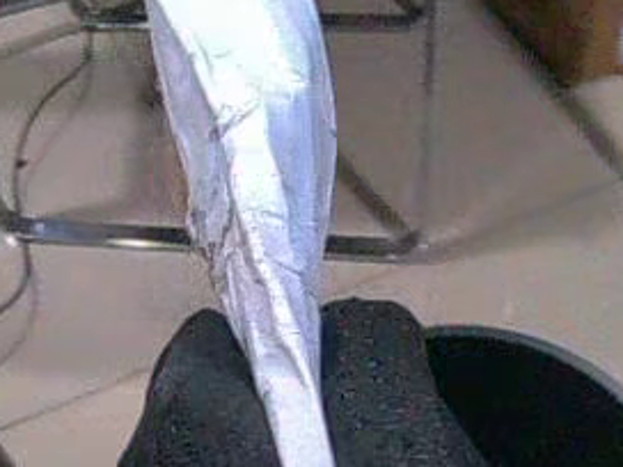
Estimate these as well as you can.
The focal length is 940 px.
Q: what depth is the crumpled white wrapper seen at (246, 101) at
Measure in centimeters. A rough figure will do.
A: Close to 9 centimeters.
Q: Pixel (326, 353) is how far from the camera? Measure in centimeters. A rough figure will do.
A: 8 centimeters or so.
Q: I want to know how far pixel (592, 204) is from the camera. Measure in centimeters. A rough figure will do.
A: Its depth is about 96 centimeters.
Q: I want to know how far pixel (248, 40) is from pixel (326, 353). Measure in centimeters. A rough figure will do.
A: The distance is about 3 centimeters.
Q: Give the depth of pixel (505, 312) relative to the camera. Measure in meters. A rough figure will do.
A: About 0.89 meters.
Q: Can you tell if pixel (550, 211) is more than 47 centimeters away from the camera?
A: yep
